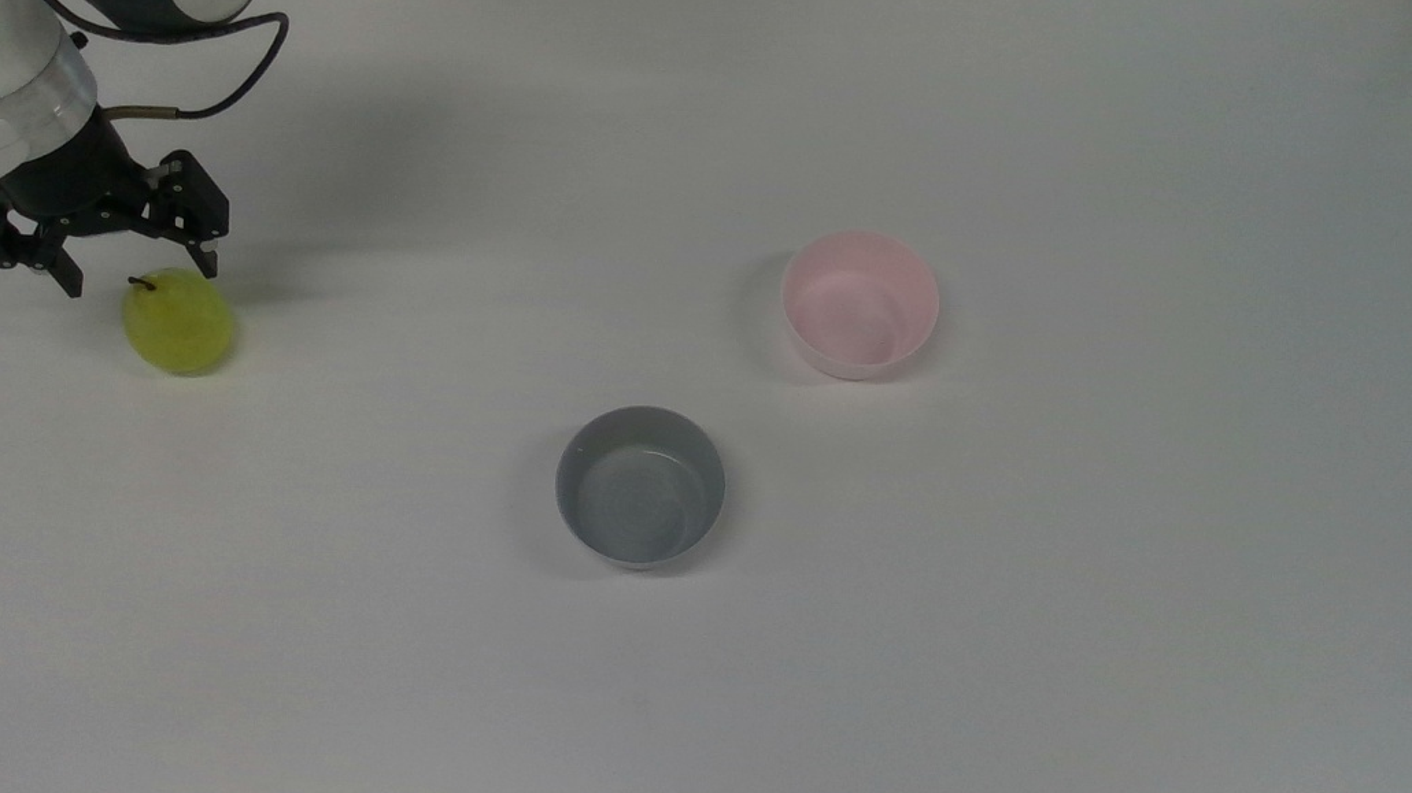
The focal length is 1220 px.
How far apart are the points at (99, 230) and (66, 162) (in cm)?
9.4
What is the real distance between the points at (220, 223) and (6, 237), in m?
0.133
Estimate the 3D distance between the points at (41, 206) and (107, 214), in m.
0.045
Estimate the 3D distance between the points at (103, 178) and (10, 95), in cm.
9.1
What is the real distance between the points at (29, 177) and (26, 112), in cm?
5.6
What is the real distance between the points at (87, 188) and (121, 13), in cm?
15.8
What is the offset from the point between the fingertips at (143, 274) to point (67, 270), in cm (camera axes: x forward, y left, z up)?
-2.1, 4.2, 0.0
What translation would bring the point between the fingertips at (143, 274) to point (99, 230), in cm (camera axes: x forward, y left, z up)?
-6.3, 0.0, 2.1
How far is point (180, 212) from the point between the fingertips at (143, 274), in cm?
6.8
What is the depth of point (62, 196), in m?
0.722
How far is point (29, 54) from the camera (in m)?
0.644
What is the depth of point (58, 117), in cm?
67.6
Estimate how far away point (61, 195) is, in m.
0.721
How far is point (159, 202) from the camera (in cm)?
80.1
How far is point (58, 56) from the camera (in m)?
0.662
